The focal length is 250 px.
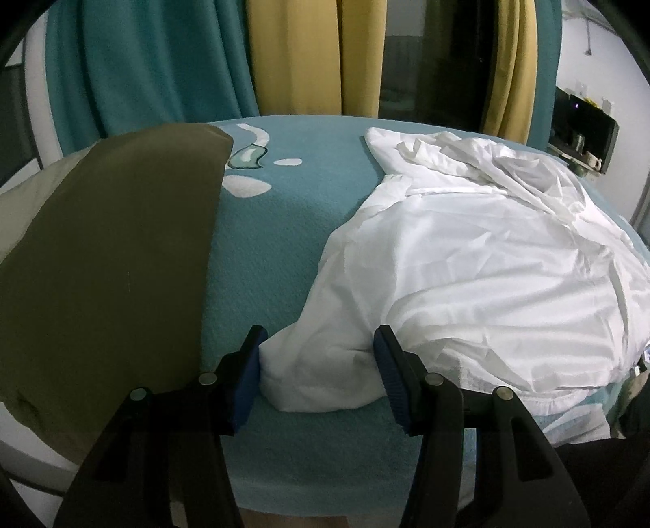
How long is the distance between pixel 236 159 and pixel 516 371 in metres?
0.37

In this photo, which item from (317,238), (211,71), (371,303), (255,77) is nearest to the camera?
(371,303)

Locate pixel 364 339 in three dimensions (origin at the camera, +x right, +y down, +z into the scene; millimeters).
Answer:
(22, 35, 116)

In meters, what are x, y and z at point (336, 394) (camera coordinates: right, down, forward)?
(0.008, 0.058, 0.104)

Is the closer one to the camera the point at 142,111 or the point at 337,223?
the point at 337,223

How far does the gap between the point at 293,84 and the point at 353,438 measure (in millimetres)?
617

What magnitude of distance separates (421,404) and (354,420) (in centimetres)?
4.6

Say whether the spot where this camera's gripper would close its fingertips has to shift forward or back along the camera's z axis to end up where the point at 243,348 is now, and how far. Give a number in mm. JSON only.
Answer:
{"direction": "back", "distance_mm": 33}

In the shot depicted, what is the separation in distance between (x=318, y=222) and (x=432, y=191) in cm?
12.0

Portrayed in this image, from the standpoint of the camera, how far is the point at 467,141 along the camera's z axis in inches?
10.69

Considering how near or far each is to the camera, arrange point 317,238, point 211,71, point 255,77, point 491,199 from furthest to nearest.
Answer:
point 255,77
point 211,71
point 491,199
point 317,238

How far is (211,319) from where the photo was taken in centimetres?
13.8

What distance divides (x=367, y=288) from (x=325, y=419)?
0.07 m

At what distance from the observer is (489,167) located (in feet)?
0.80

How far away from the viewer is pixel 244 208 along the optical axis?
8.62 inches

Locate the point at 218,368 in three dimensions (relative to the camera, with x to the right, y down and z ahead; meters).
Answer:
(-0.037, 0.037, 0.081)

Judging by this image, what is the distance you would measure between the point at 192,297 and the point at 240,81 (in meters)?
0.50

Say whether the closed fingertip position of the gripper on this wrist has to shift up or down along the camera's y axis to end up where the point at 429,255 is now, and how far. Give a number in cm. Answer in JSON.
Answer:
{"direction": "up", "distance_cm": 4.3}

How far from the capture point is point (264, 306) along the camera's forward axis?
146 mm

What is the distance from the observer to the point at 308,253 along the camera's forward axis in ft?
0.58

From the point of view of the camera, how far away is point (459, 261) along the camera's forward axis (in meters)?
0.16

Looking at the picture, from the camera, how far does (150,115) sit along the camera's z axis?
39.6 cm

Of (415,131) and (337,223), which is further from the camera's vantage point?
(415,131)

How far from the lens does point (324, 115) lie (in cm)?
48.0

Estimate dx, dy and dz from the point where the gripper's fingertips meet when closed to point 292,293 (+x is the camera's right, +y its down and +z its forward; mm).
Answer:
(-16, -19, 22)

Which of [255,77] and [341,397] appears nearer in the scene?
[341,397]

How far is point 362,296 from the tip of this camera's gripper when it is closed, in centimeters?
3.0
